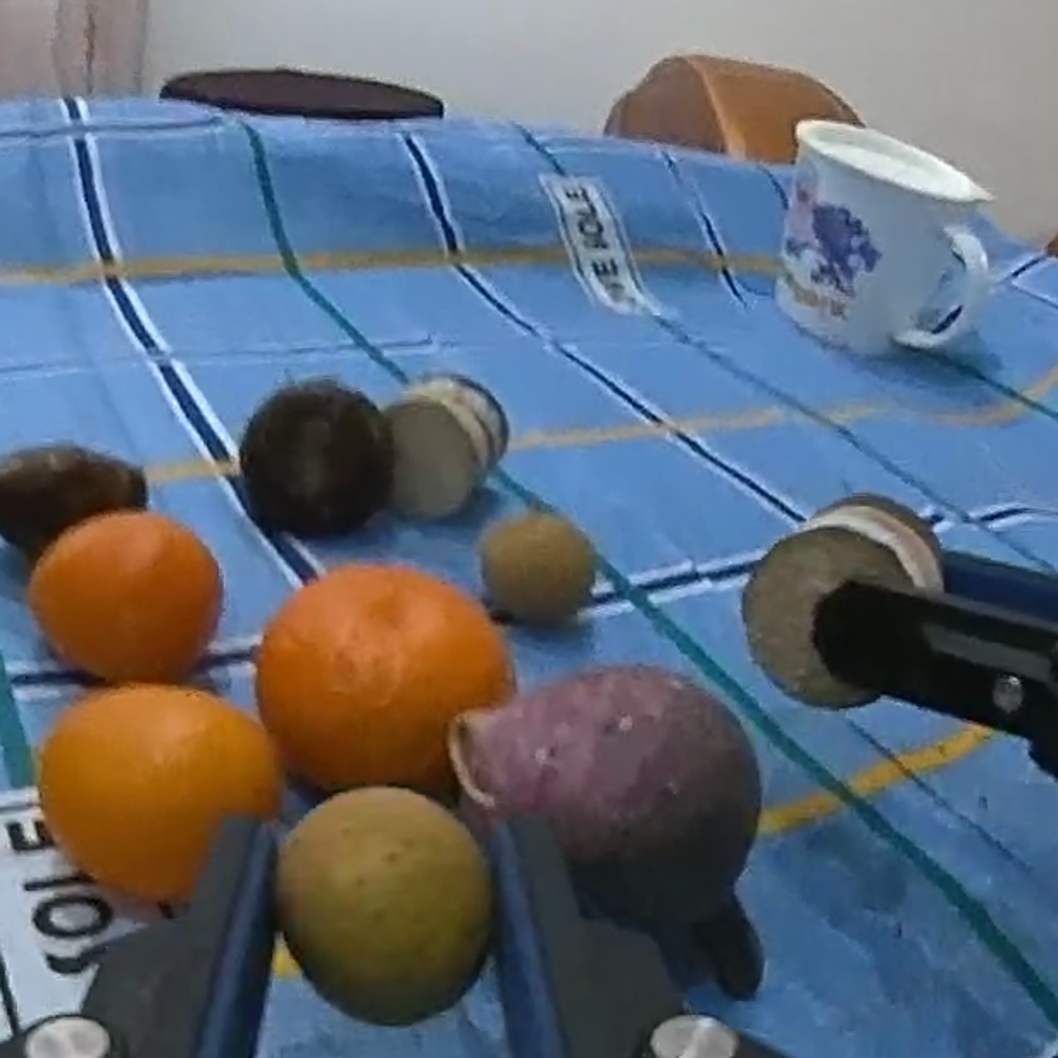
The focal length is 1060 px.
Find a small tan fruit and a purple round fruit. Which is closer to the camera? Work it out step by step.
Small tan fruit: pixel (538, 566), depth ~ 24.1 cm
Purple round fruit: pixel (621, 791), depth ~ 14.5 cm
Compare the depths: 14.5 < 24.1
Closer to the camera: purple round fruit
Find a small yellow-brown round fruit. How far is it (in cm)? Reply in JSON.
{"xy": [383, 903], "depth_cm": 10.8}
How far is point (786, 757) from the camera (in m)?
0.216
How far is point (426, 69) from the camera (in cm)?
236.2
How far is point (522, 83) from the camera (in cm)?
235.7
